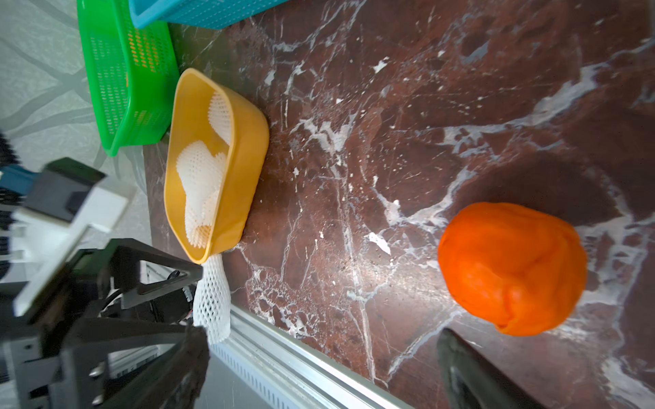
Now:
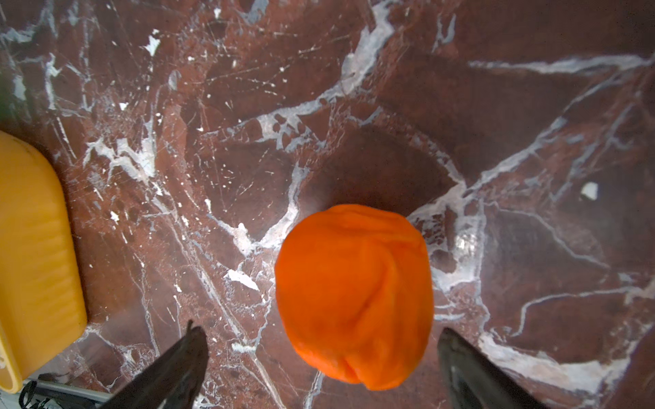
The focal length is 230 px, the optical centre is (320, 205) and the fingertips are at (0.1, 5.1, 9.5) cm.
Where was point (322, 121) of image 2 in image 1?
[502, 140]
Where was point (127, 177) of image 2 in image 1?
[318, 147]
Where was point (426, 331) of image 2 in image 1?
[573, 303]
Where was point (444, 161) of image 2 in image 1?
[615, 194]
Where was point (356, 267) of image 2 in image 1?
[532, 236]
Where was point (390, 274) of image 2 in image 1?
[561, 248]
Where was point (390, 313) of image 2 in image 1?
[556, 270]
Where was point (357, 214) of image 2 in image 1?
[526, 210]
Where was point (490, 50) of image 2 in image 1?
out of view
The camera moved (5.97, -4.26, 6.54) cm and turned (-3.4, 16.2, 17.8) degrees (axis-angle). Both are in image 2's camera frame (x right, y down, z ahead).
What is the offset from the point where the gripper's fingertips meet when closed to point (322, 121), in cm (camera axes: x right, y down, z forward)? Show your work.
Same point in image 1: (502, 140)
Lens distortion: small
With the camera's turn undone = (502, 140) rotated by (3.4, -16.2, -17.8) degrees = (392, 98)
Parallax in x = 392 - 322 = 70 px
Pixels from centre = 392 - 320 = 72 px
Depth = (focal length * move right - pixels from centre * move ahead) / parallax = (230 * 5.97 - 72 * 6.54) / 70 = (1373.1 - 470.88) / 70 = 902.22 / 70 = 12.9 cm
Right of the camera ~ 0.1 cm
Down from the camera ~ -4.4 cm
From the fingertips = (right, down, depth) - fingertips = (0.1, -4.4, 12.9) - (0.1, 5.1, 9.5) = (0.0, -9.5, 3.4) cm
If I closed now, would that point be between the fingertips? no
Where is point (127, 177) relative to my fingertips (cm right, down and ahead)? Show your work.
Same point in image 1: (318, 147)
Lens distortion: small
With the camera's turn undone = (318, 147) rotated by (3.4, -16.2, -17.8) degrees = (230, 143)
Parallax in x = 230 - 127 = 103 px
Pixels from centre = 230 - 320 = -90 px
Depth = (focal length * move right - pixels from centre * move ahead) / parallax = (230 * 5.97 - (-90) * 6.54) / 103 = (1373.1 - (-588.6)) / 103 = 1961.7 / 103 = 19.0 cm
Right of the camera = (x - centre x) * depth / focal length = (127 - 320) * 19.0 / 230 = -15.9 cm
Down from the camera = (y - centre y) * depth / focal length = (177 - 205) * 19.0 / 230 = -2.3 cm
From the fingertips = (right, down, depth) - fingertips = (-15.9, -2.3, 19.0) - (0.1, 5.1, 9.5) = (-16.0, -7.4, 9.5) cm
If I closed now, would that point be between the fingertips? no
